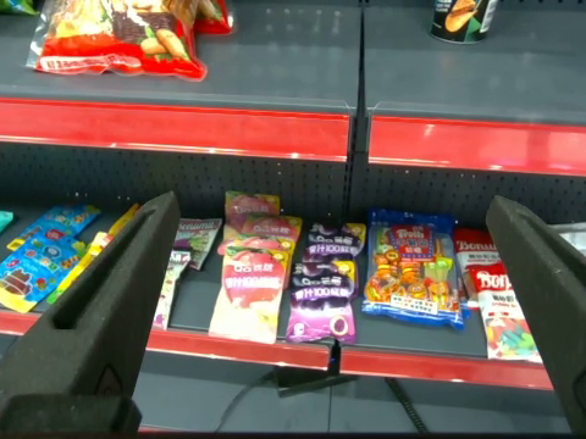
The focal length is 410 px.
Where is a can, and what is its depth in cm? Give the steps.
Position in the image: (454, 24)
Edge pixels: (432, 21), (491, 21)
Span in the image = 491 - 432 = 59 px
True span ≈ 6.1 cm
Depth = focal length × true span / span in the image = 410 × 6.1 / 59 = 42.4 cm
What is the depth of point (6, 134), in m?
0.383
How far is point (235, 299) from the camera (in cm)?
65.9
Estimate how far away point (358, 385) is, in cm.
92.0
